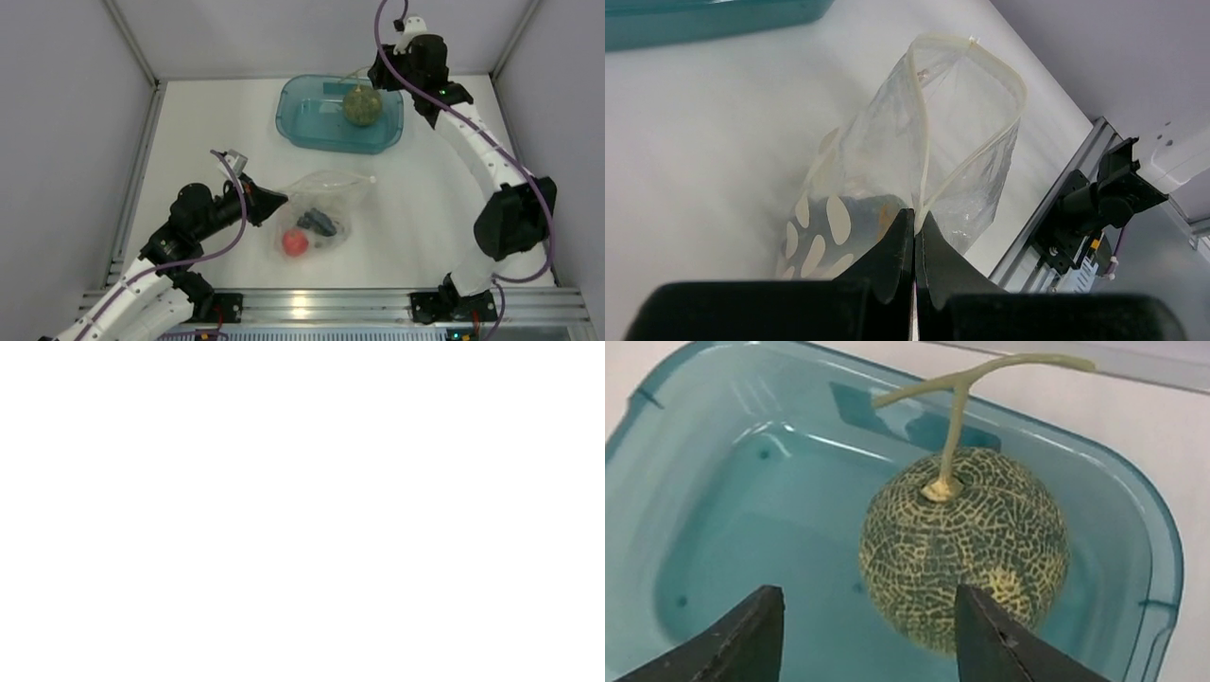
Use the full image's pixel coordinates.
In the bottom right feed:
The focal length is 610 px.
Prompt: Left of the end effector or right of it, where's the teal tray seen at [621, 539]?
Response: left

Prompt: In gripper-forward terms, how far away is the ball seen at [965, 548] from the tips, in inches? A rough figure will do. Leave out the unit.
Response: 4

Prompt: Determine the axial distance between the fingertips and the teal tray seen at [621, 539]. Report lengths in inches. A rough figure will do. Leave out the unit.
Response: 7

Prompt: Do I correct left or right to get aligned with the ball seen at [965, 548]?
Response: right

